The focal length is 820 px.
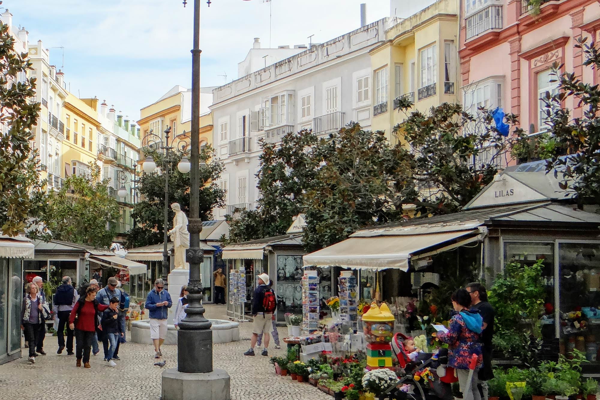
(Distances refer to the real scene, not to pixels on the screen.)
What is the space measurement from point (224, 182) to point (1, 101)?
31986mm

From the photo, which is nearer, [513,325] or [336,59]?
[513,325]

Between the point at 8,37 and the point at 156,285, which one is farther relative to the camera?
the point at 156,285

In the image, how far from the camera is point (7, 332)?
1662 cm

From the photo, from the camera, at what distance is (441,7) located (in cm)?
2709

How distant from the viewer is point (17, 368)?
1573cm

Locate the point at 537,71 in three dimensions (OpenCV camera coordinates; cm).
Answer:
(623, -338, 2159)

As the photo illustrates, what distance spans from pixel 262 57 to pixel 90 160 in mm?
22221

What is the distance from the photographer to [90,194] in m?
42.6

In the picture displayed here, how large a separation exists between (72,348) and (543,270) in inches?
426

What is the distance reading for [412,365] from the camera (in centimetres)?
1041

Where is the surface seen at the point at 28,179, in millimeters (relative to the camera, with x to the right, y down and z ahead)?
(-7265, -545, 21969)

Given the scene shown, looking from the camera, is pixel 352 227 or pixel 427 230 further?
pixel 352 227

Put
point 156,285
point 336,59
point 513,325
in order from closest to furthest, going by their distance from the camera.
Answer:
point 513,325, point 156,285, point 336,59

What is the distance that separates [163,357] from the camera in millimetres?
17750

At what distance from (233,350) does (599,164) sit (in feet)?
32.6

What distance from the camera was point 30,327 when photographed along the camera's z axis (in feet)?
55.3

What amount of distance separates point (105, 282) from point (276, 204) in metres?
19.1

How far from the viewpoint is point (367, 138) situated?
21.6 metres

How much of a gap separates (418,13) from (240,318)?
12.4m

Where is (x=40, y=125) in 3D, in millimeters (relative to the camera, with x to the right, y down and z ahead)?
(-14702, -4196, 46562)

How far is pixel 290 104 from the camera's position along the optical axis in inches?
1501

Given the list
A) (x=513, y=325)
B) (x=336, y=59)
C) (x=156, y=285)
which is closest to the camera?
(x=513, y=325)
